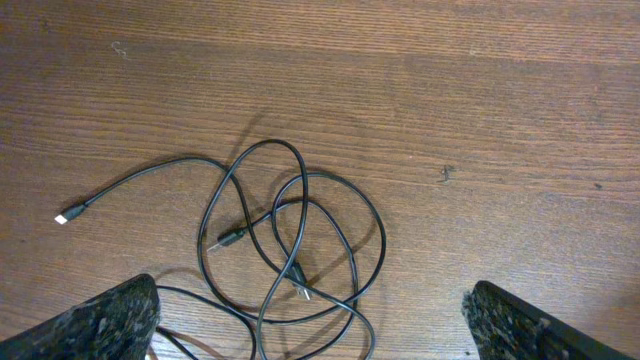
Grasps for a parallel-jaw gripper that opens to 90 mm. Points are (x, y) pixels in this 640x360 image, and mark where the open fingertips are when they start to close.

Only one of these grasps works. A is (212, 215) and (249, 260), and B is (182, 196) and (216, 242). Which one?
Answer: A

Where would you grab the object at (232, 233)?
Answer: [[220, 221], [241, 253]]

